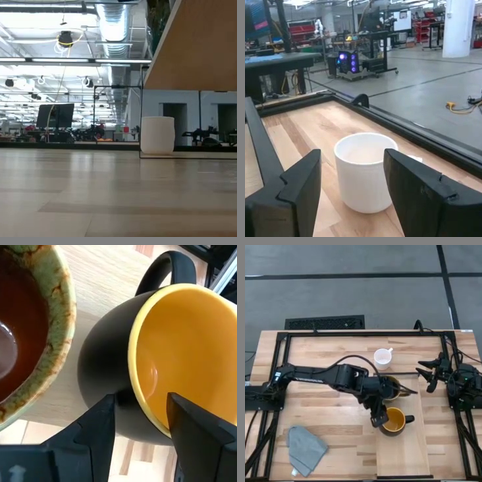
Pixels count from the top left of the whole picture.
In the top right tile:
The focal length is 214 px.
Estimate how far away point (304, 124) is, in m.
0.629
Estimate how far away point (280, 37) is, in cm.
154.4
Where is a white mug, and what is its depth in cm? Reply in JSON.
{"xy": [365, 172], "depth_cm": 26.9}
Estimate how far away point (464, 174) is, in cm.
36.6
